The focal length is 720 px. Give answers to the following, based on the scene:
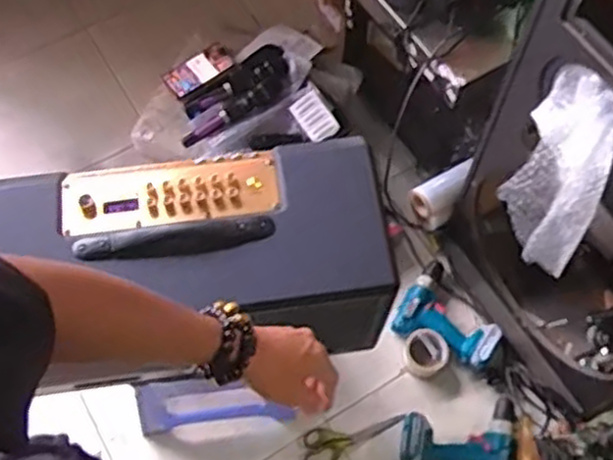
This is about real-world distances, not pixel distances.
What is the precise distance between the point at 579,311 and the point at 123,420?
0.936 m

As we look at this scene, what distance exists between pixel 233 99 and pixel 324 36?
42.5cm

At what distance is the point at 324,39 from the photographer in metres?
1.774

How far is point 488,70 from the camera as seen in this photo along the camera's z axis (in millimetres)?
1325

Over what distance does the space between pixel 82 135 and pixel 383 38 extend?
2.453 feet

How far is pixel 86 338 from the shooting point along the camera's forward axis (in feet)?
1.676

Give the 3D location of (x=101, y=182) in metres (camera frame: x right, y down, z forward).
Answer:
(-0.274, -0.063, 0.955)

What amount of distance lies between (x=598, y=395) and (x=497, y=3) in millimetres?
756

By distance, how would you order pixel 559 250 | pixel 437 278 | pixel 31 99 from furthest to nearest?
pixel 31 99 → pixel 437 278 → pixel 559 250

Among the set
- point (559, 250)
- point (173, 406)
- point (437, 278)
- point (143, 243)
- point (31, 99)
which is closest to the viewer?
point (143, 243)

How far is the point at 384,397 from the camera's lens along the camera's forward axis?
1.418m

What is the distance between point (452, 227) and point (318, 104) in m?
0.397

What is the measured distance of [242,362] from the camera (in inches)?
23.31

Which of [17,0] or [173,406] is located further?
[17,0]

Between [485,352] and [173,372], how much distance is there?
61.7cm

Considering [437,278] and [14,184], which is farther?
[437,278]

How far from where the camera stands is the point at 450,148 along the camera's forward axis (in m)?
1.599

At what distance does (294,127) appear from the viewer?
1.473 metres

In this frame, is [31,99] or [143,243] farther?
[31,99]

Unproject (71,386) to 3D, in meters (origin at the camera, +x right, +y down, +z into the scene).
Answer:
(-0.358, 0.239, 1.089)

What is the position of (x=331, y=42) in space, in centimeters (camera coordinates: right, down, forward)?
(6.1, -46.8, 178.9)

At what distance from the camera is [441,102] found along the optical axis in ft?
4.418

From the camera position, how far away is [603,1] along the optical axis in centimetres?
106.8
